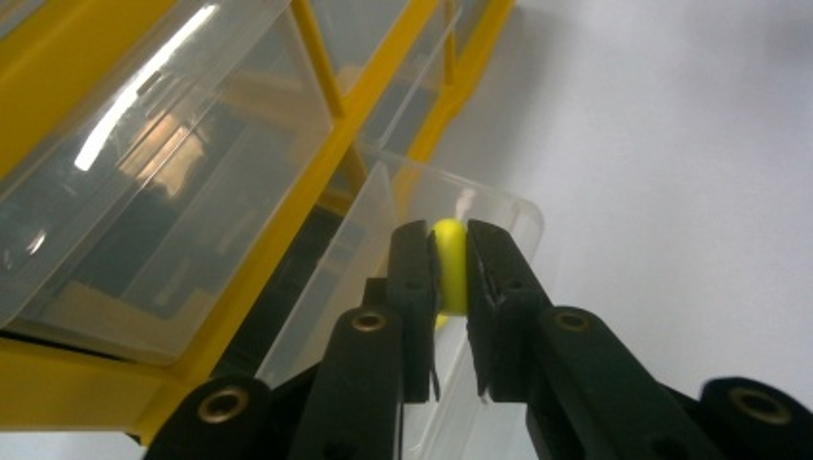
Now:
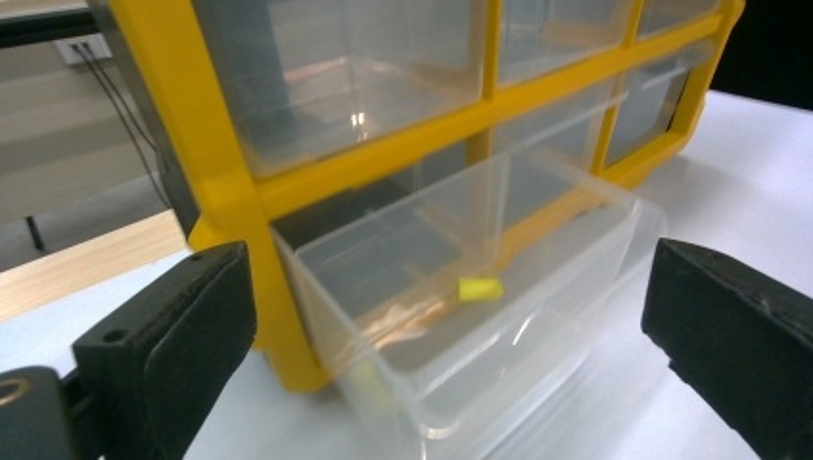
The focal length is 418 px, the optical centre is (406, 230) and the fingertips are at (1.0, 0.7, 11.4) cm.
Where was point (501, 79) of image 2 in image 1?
[344, 87]
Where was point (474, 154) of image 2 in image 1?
[353, 175]
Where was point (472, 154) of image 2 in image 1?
[352, 176]
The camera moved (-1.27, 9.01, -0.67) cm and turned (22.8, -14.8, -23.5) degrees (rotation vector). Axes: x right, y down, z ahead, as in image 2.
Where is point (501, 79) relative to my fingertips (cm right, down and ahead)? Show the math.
Same point in image 1: (344, 87)
Lens distortion: small
Corrected for the turn = (344, 87) rotated by (-22.8, 14.8, 23.5) degrees = (478, 264)
Shift in y = 264 - 79 = 185 px
Pixels from centre = 264 - 230 = 34 px
Depth = (focal length · move down - pixels from centre · move ahead) / shift = (418 · 9.01 - 34 · (-0.67)) / 185 = (3766.18 - (-22.78)) / 185 = 3788.96 / 185 = 20.5 cm
Right of the camera = (x - centre x) · depth / focal length = (501 - 406) · 20.5 / 418 = 4.7 cm
Down from the camera = (y - centre y) · depth / focal length = (79 - 230) · 20.5 / 418 = -7.4 cm
From the fingertips = (right, down, depth) - fingertips = (4.7, -7.4, 20.5) - (1.0, 0.7, 11.4) = (3.7, -8.1, 9.1) cm
Between the fingers? no
